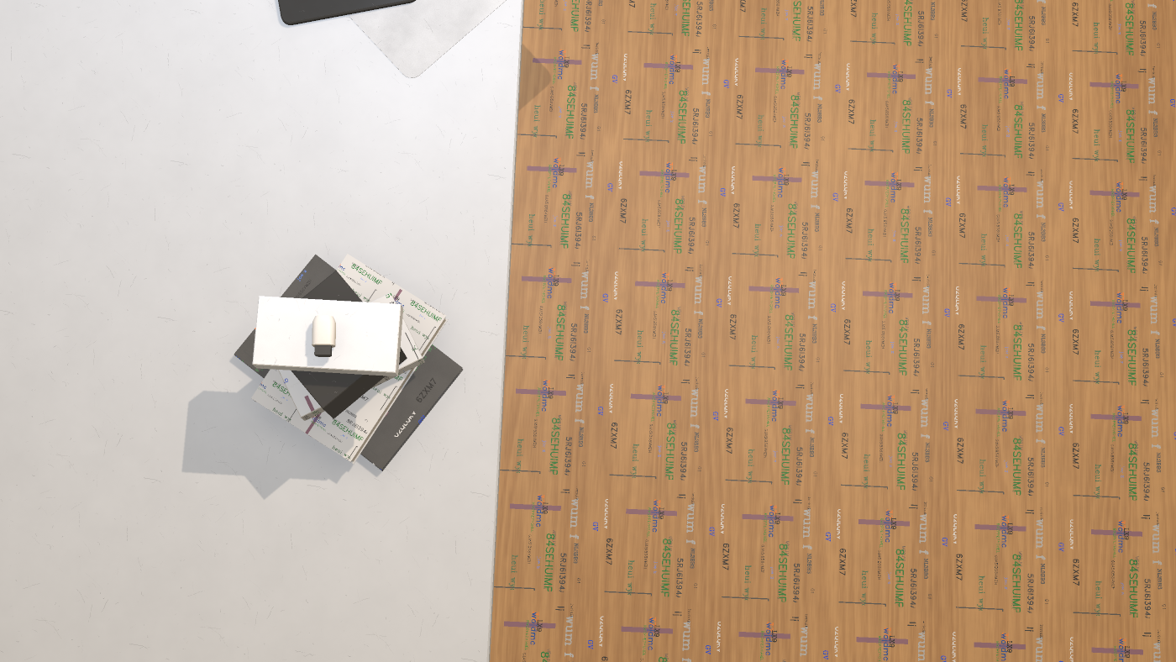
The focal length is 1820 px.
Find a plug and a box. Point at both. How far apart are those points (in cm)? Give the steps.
Plug: pixel (323, 335), depth: about 181.7 cm
Box: pixel (355, 336), depth: about 183.7 cm
Difference across the image: about 2.9 cm
Depth difference = 183.7 - 181.7 = 2.0 cm
Total distance = sqrt(difference across the image^2 + depth difference^2) = sqrt(2.9^2 + 2.0^2) = 3.5 cm
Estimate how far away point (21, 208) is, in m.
2.044
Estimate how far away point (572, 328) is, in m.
2.799
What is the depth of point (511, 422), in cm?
277.4
